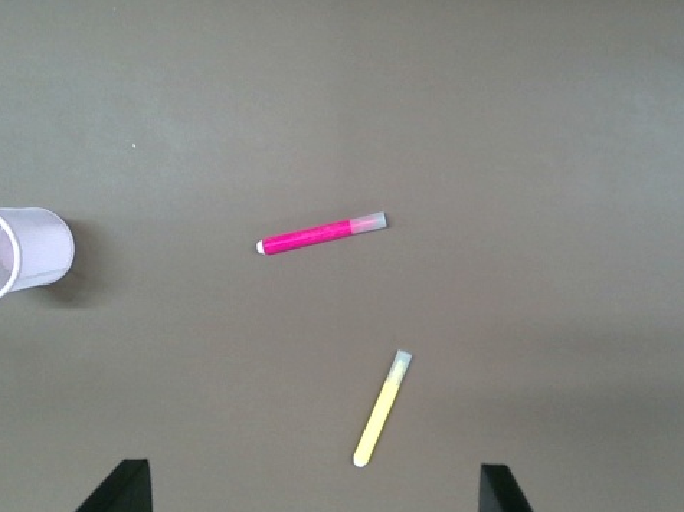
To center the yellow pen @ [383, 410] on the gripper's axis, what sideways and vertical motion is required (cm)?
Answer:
4.2 cm right and 13.5 cm down
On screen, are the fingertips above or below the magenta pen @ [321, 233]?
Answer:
below
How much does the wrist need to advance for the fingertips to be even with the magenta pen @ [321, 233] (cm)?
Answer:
41.2 cm
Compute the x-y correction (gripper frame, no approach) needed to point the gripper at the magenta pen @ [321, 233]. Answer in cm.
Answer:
2.2 cm left and 5.2 cm up
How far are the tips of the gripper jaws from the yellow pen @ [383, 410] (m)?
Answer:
0.437 m
